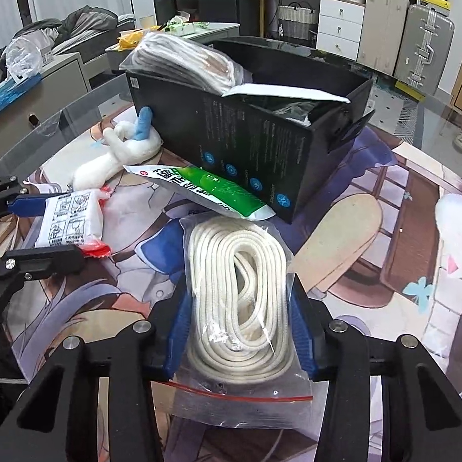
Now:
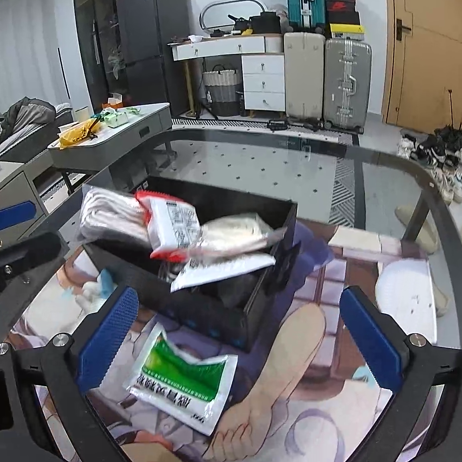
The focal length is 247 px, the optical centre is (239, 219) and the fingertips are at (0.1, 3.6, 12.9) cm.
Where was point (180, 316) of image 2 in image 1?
[220, 161]
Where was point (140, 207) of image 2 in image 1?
[203, 54]
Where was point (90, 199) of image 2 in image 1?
[152, 36]
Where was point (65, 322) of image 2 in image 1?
[84, 169]
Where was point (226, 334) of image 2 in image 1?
[271, 186]
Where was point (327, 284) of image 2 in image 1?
[387, 183]
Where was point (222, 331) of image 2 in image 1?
[267, 183]
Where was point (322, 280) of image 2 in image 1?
[383, 179]
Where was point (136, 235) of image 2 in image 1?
[195, 69]
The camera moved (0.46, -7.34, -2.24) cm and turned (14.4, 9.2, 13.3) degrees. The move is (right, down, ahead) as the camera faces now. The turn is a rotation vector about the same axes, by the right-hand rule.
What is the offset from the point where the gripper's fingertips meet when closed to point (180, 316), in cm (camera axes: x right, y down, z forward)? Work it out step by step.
Same point in image 1: (220, 161)
Lens distortion: too large to triangulate
Depth ≈ 18.7 cm
Right of the camera ≈ -4.8 cm
Down from the camera ≈ 7.9 cm
Offset = (right, down, depth) - fingertips = (-4.8, 7.9, 18.7) - (0.1, 3.6, 12.9) = (-4.9, 4.3, 5.8) cm
Between the fingers? no
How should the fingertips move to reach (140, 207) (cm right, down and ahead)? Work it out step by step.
Same point in image 1: (203, 54)
Lens distortion: too large to triangulate
Depth ≈ 22.4 cm
Right of the camera ≈ -9.5 cm
Down from the camera ≈ -1.2 cm
Offset = (right, down, depth) - fingertips = (-9.5, -1.2, 22.4) - (0.1, 3.6, 12.9) = (-9.6, -4.8, 9.5) cm
Between the fingers? no
